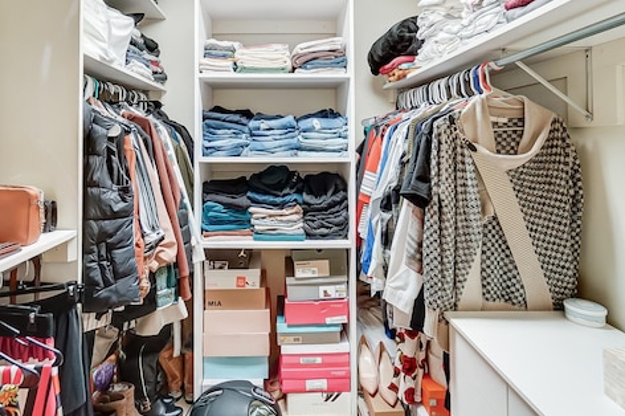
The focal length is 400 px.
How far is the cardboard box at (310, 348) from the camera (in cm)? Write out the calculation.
Endpoints: (280, 348), (349, 344)
True size ≈ 34.6 cm
Size in the image = √((349 − 280)² + (348 − 344)²) = 69 px
Distance = focal length × true size / size in the image = 400 × 34.6 / 69 = 200.6 cm
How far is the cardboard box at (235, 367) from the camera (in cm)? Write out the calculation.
Endpoints: (203, 368), (268, 368)
True size ≈ 33.0 cm
Size in the image = 268 − 203 = 65 px
Distance = focal length × true size / size in the image = 400 × 33.0 / 65 = 203.1 cm
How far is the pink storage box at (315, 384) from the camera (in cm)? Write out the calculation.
Endpoints: (280, 386), (350, 385)
True size ≈ 34.2 cm
Size in the image = √((350 − 280)² + (386 − 385)²) = 70 px
Distance = focal length × true size / size in the image = 400 × 34.2 / 70 = 195.4 cm
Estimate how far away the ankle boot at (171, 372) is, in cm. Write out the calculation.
Endpoints: (170, 345), (173, 398)
True size ≈ 28.0 cm
Size in the image = √((173 − 170)² + (398 − 345)²) = 53 px
Distance = focal length × true size / size in the image = 400 × 28.0 / 53 = 211.3 cm
